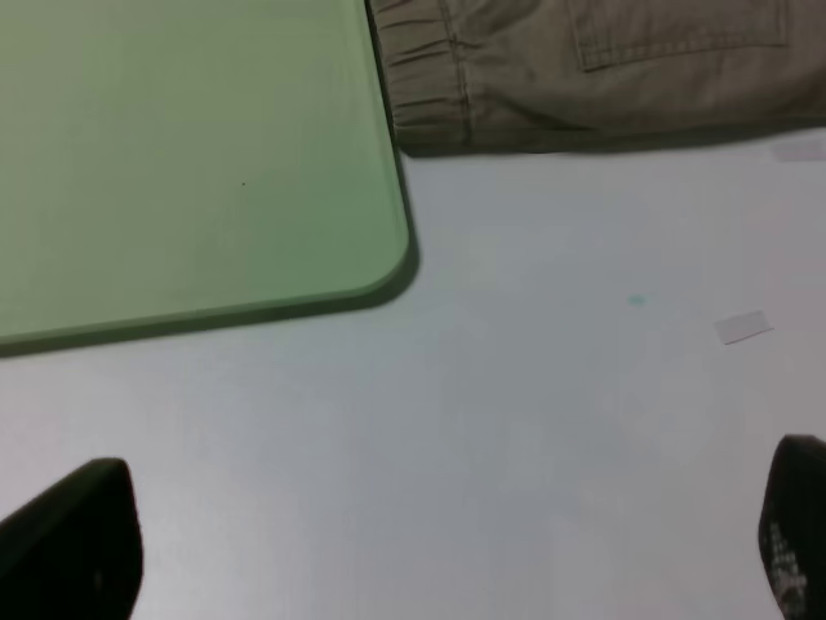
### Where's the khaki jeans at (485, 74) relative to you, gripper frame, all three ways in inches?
The gripper-frame move from the fingertips to the khaki jeans is 1.5 in to the right, 1.0 in up and 14.5 in forward.

